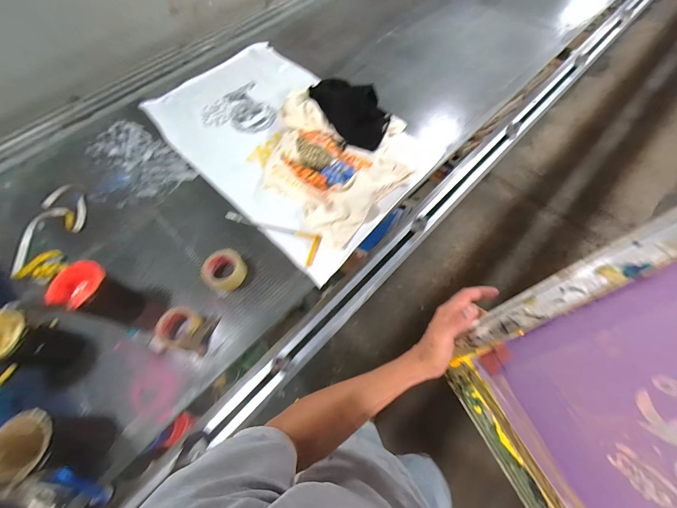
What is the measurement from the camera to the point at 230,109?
42.95 inches

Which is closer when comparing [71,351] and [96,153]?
[71,351]

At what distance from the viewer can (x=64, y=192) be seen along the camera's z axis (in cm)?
83.6

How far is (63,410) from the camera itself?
0.603 metres

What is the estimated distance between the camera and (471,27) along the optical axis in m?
1.226

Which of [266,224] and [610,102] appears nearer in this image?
[266,224]

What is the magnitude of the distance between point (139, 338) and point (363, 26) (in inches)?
60.84

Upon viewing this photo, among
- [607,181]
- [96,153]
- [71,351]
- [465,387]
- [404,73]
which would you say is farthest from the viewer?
[607,181]

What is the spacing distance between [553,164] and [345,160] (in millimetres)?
1537

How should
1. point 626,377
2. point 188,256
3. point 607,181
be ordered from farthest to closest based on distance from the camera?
point 607,181 → point 188,256 → point 626,377

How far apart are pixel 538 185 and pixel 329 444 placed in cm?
192.8

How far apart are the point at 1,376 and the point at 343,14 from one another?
5.640 feet

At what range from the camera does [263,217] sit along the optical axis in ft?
2.878

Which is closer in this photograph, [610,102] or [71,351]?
[71,351]

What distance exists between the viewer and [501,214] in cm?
165.4

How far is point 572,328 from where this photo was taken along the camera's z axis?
36.4 centimetres

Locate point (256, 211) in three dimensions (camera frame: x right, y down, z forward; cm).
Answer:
(-25.4, -13.2, 89.4)

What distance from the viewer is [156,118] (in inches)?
40.95

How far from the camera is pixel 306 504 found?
0.762ft

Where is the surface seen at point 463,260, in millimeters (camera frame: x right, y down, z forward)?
(687, 35, 1589)

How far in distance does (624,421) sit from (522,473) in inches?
5.61

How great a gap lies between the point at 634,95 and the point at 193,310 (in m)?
2.874

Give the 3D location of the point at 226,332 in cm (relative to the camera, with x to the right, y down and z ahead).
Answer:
(-27.6, 19.4, 71.0)
